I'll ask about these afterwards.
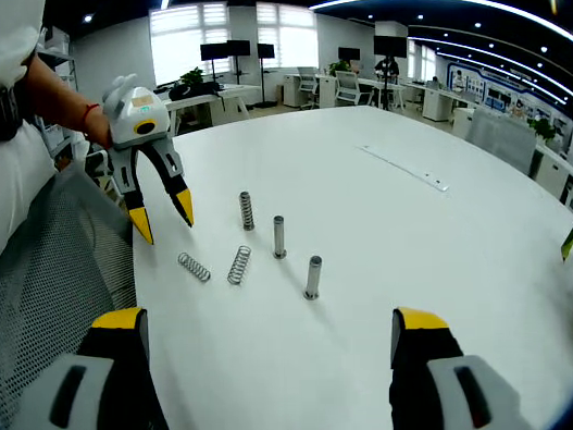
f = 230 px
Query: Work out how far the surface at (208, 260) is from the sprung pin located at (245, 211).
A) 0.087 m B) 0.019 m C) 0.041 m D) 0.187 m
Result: A
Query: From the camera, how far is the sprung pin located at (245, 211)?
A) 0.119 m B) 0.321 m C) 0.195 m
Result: B
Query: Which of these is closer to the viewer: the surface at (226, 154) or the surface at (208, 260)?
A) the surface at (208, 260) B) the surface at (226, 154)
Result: A
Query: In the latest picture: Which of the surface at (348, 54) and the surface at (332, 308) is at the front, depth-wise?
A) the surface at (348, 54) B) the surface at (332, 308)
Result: B
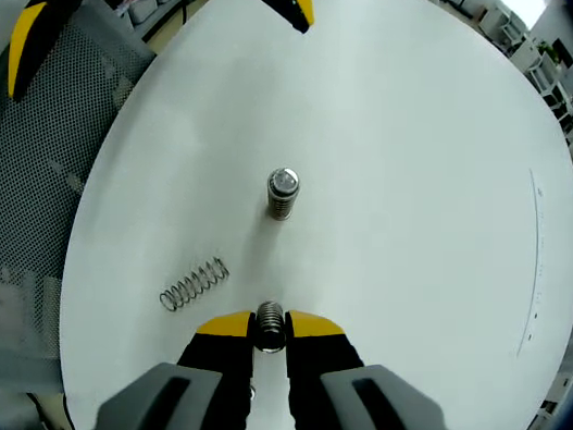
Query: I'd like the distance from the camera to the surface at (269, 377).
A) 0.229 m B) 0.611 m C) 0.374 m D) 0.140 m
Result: D
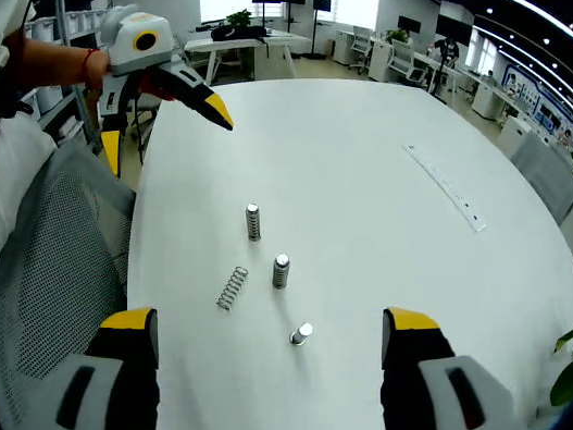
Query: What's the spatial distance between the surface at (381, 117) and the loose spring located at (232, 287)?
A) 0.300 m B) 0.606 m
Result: B
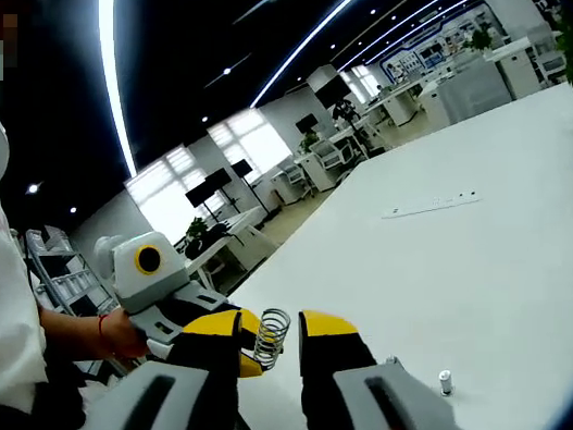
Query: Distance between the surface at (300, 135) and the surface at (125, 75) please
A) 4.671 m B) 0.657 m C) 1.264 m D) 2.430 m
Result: A
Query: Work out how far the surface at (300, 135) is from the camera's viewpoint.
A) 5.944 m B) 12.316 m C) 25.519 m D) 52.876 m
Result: A
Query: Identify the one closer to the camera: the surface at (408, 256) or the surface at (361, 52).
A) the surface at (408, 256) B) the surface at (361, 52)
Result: A
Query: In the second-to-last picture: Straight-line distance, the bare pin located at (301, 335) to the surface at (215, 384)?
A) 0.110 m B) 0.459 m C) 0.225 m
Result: A
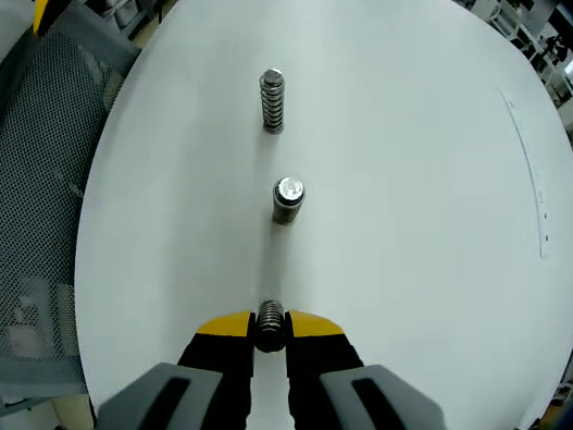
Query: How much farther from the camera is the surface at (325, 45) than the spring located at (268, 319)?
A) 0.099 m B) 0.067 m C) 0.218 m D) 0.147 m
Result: A
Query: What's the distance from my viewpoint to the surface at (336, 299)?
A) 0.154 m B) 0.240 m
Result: A
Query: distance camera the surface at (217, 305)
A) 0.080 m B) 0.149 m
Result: B
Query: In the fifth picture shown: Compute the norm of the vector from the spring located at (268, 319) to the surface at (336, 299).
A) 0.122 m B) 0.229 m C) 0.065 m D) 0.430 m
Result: C
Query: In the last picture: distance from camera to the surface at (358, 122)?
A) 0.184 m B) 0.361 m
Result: A
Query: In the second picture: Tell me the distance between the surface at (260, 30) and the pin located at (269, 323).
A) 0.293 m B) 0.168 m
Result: A
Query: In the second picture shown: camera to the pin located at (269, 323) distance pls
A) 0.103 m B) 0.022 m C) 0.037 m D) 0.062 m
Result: A
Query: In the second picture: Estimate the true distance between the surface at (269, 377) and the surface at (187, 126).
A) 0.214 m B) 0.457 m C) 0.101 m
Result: A
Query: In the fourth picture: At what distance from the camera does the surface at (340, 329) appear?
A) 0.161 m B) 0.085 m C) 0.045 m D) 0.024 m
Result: B
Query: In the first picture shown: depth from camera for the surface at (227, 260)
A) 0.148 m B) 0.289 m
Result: B
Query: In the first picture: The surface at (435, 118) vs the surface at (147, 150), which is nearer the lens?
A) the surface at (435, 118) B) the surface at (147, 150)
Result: B
